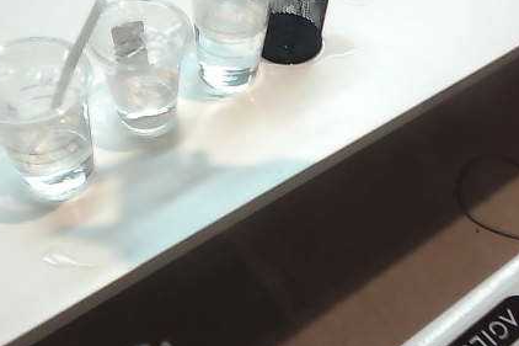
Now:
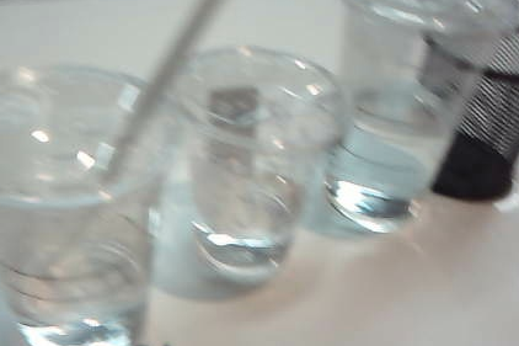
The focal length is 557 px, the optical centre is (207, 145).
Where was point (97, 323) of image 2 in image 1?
[67, 170]
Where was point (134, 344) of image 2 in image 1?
[88, 178]
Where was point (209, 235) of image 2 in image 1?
[126, 115]
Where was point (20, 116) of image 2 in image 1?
[5, 76]
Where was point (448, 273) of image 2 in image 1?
[270, 114]
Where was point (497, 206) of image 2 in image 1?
[308, 65]
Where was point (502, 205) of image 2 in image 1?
[311, 64]
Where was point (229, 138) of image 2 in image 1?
[119, 65]
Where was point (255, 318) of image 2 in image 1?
[156, 155]
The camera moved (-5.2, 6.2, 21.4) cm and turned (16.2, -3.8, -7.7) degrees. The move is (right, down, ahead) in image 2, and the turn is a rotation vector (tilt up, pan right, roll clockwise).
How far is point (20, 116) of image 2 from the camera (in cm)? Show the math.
Match in image 1: (5, 76)
Lens distortion: small
Corrected for the turn = (5, 76) rotated by (-16.2, 3.8, 7.7) degrees = (46, 210)
Shift in y = 210 - 116 = 94 px
Pixels from centre = 210 - 145 = 65 px
Depth = (focal length × move down - pixels from centre × move ahead) / shift = (557 × 6.2 - 65 × 21.4) / 94 = (3453.4 - 1391) / 94 = 2062.4 / 94 = 21.9 cm
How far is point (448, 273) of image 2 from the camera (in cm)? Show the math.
Match in image 1: (270, 114)
Lens distortion: small
Corrected for the turn = (270, 114) rotated by (-16.2, 3.8, 7.7) degrees = (303, 286)
Shift in x = 303 - 448 = -145 px
Pixels from centre = 303 - 207 = 96 px
Depth = (focal length × move right - pixels from centre × move ahead) / shift = (557 × (-5.2) - 96 × 21.4) / (-145) = (-2896.4 - 2054.4) / (-145) = -4950.8 / (-145) = 34.1 cm
